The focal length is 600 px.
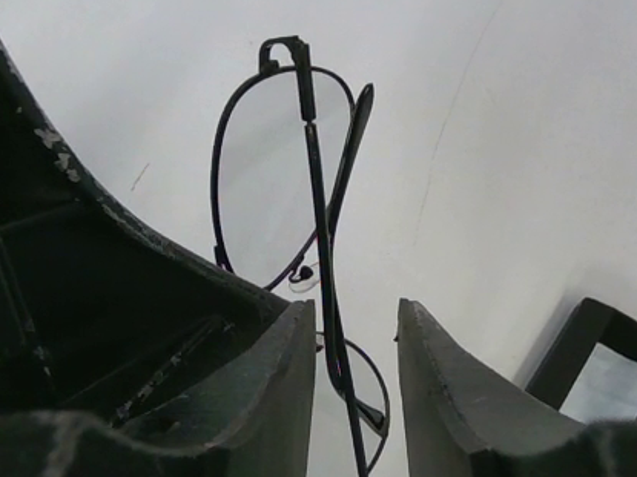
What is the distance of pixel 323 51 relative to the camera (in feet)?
1.598

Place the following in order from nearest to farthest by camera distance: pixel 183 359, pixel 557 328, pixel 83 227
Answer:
pixel 83 227 < pixel 183 359 < pixel 557 328

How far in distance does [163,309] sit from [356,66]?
15.25 inches

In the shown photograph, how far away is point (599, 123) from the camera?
439mm

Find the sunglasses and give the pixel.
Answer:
(309,204)

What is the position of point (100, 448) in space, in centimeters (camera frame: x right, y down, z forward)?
(-1.3, 1.3, 3.8)

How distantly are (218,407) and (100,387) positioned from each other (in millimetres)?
40

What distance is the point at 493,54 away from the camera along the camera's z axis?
47.5 centimetres

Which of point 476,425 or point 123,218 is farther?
point 123,218

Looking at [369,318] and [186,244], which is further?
[186,244]

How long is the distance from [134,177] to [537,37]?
0.336 metres

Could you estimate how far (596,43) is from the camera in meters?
0.472

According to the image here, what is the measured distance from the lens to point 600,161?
426mm

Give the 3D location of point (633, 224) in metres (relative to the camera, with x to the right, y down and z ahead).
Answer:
(0.219, -0.010, 0.403)

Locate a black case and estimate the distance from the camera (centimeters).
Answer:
(625,370), 35.2 centimeters

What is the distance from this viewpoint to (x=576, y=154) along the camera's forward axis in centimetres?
43.0

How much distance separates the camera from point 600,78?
457 mm

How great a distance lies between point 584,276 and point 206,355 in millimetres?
322

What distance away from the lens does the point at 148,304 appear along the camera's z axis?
0.123 m
